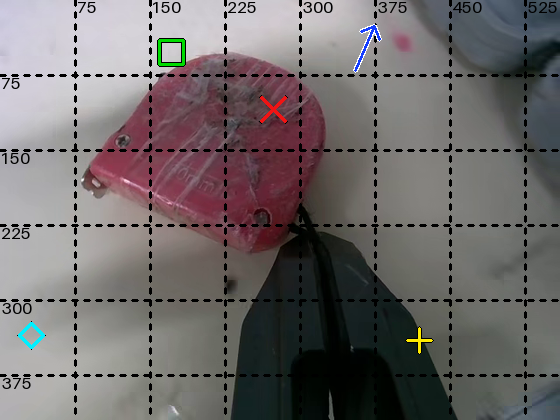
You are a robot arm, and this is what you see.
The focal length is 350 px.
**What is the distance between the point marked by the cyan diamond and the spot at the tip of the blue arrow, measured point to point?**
~151 millimeters

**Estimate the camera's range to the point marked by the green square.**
Close to 125 millimeters.

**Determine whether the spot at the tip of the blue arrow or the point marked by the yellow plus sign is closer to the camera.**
Going with the point marked by the yellow plus sign.

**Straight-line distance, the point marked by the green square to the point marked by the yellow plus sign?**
The distance is about 122 millimeters.

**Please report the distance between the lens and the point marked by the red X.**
It's about 98 millimeters away.

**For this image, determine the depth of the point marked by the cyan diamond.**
About 90 millimeters from the camera.

